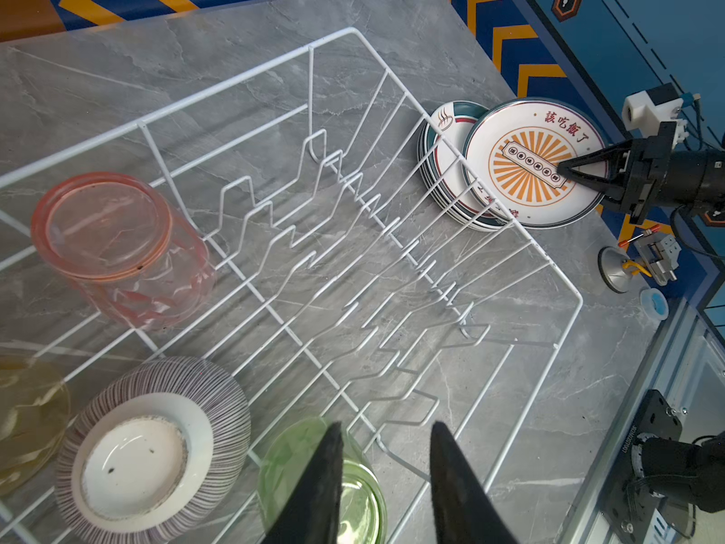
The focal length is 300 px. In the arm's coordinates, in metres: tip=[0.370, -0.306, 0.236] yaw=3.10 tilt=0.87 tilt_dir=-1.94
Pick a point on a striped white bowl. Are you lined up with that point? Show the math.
Striped white bowl: pixel (152, 452)
Going straight down, the gripper lands at: (301, 404)
Gap right in the image ≈ -0.091 m
Gap up in the image ≈ -0.019 m
Image right, in the arm's axes = (cos(yaw), sin(yaw)) = (cos(3.10), sin(3.10)) = (-0.999, 0.042)
Image up, in the arm's axes = (-sin(yaw), cos(yaw)) = (-0.042, -0.999)
Move = gap right × image right + gap up × image up = -0.091 × (-0.999, 0.042) + (-0.019) × (-0.042, -0.999) = (0.092, 0.015) m
Target = tip + move = (0.370, -0.306) + (0.092, 0.015) = (0.462, -0.291) m
Length of the move = √(0.092² + 0.015²) = 0.093 m
Lined up (within 0.02 m)? 0.093 ≥ 0.02, so no
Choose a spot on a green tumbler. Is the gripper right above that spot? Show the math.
Green tumbler: pixel (293, 452)
Going straight down, the gripper lands at: (301, 404)
Gap right in the image ≈ -0.011 m
Gap up in the image ≈ -0.025 m
Image right, in the arm's axes = (cos(yaw), sin(yaw)) = (cos(3.10), sin(3.10)) = (-0.999, 0.042)
Image up, in the arm's axes = (-sin(yaw), cos(yaw)) = (-0.042, -0.999)
Move = gap right × image right + gap up × image up = -0.011 × (-0.999, 0.042) + (-0.025) × (-0.042, -0.999) = (0.012, 0.025) m
Target = tip + move = (0.370, -0.306) + (0.012, 0.025) = (0.382, -0.281) m
Length of the move = √(0.012² + 0.025²) = 0.028 m
Lined up (within 0.02 m)? 0.028 ≥ 0.02, so no
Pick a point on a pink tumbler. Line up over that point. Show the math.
Pink tumbler: pixel (119, 245)
Going straight down, the gripper lands at: (301, 404)
Gap right in the image ≈ -0.121 m
Gap up in the image ≈ 0.085 m
Image right, in the arm's axes = (cos(yaw), sin(yaw)) = (cos(3.10), sin(3.10)) = (-0.999, 0.042)
Image up, in the arm's axes = (-sin(yaw), cos(yaw)) = (-0.042, -0.999)
Move = gap right × image right + gap up × image up = -0.121 × (-0.999, 0.042) + 0.085 × (-0.042, -0.999) = (0.117, -0.090) m
Target = tip + move = (0.370, -0.306) + (0.117, -0.090) = (0.487, -0.396) m
Length of the move = √(0.117² + (-0.090)²) = 0.148 m
Already lined up (within 0.02 m)? 0.148 ≥ 0.02, so no
